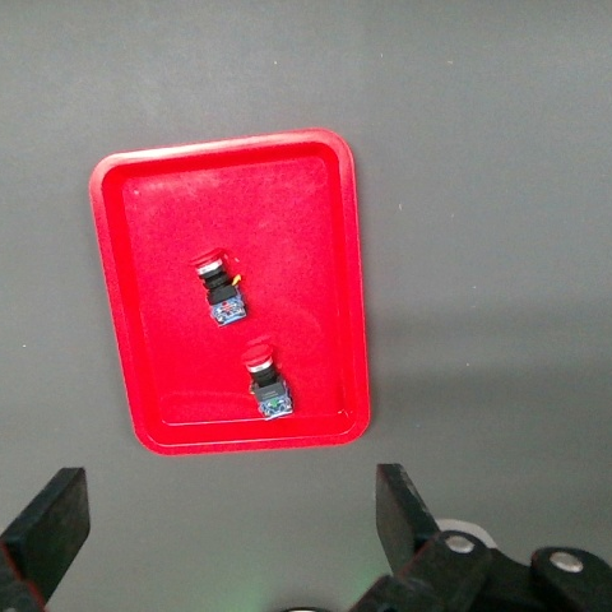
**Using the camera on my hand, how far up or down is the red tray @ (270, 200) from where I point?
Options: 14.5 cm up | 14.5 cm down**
14.5 cm up

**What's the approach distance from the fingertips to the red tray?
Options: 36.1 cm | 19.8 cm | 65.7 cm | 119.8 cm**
36.1 cm

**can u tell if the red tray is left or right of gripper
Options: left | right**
right

